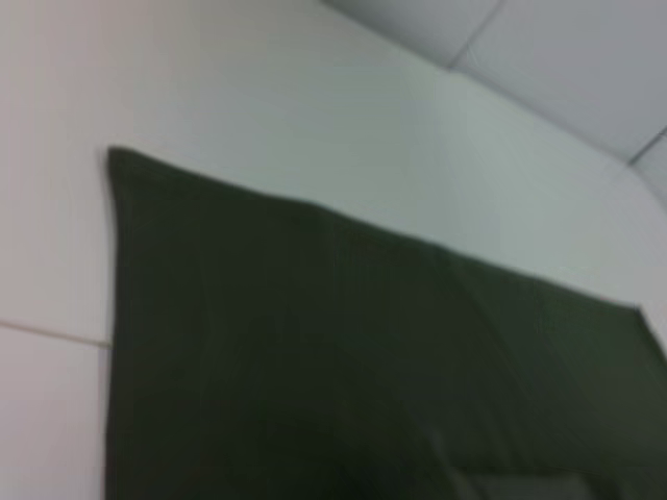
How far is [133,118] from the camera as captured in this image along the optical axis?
0.406 metres

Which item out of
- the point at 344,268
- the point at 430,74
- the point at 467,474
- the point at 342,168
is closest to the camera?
the point at 467,474

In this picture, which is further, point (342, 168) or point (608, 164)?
point (608, 164)

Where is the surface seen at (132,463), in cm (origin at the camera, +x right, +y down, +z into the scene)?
(-7.6, 8.3, 25.2)

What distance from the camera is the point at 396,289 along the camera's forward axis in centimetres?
42.5

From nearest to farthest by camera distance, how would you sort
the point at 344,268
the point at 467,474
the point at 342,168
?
1. the point at 467,474
2. the point at 344,268
3. the point at 342,168

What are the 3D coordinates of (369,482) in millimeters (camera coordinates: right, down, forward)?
(20, 109, 304)

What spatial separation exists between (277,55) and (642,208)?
57.3cm

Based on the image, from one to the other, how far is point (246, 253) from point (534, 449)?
0.209 meters

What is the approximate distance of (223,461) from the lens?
272 millimetres

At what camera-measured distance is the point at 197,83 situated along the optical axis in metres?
0.475

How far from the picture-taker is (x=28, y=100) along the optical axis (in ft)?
1.199

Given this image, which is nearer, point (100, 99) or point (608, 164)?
point (100, 99)

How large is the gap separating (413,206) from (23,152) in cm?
30.0

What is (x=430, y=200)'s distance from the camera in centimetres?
55.2

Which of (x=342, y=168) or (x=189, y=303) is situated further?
(x=342, y=168)

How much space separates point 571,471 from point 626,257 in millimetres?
390

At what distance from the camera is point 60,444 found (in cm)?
24.5

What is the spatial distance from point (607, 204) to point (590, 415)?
0.433m

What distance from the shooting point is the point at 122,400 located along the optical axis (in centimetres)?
26.9

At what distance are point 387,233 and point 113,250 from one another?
0.208 meters

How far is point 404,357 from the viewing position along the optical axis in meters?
0.382

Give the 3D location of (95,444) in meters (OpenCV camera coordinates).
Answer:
(-0.091, 0.075, 0.252)
